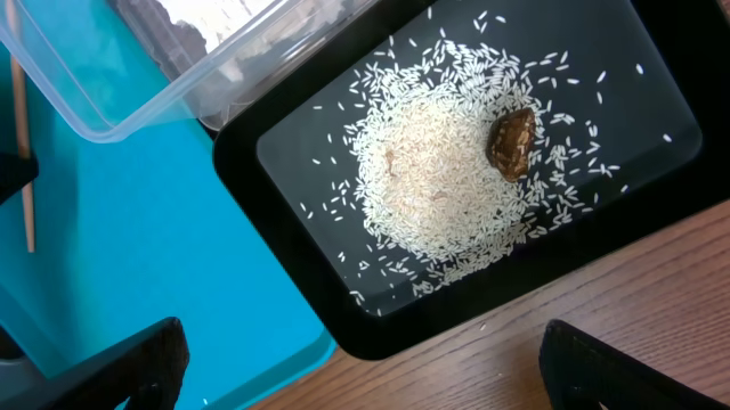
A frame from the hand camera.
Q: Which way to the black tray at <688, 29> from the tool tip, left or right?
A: Right
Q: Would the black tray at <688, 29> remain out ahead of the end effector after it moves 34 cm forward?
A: No
